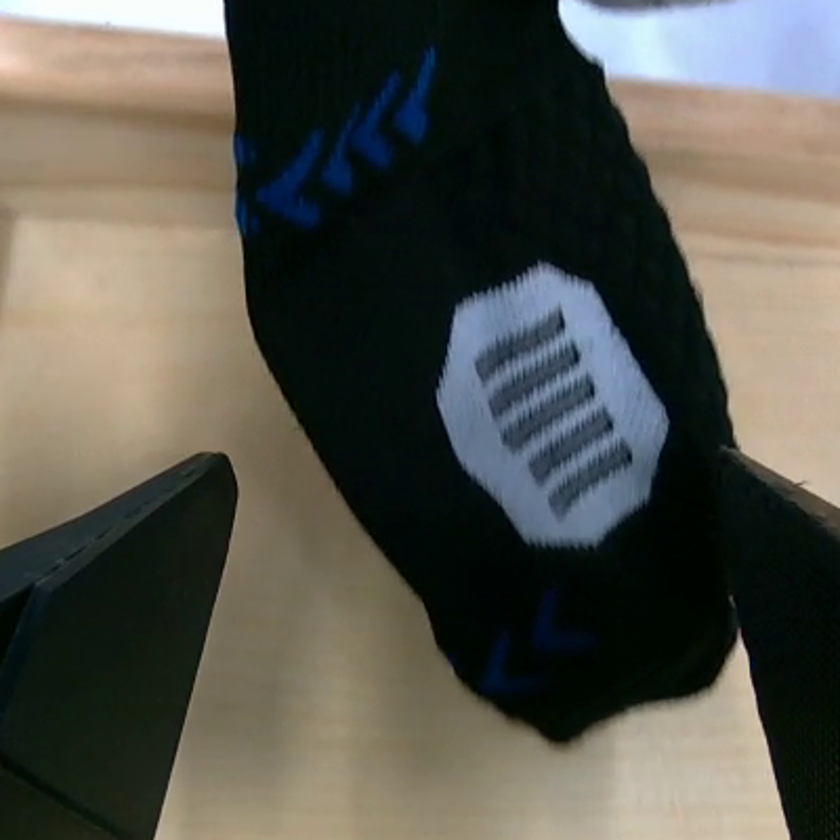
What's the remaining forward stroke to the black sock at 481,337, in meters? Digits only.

0.007

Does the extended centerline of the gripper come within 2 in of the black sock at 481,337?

Yep.

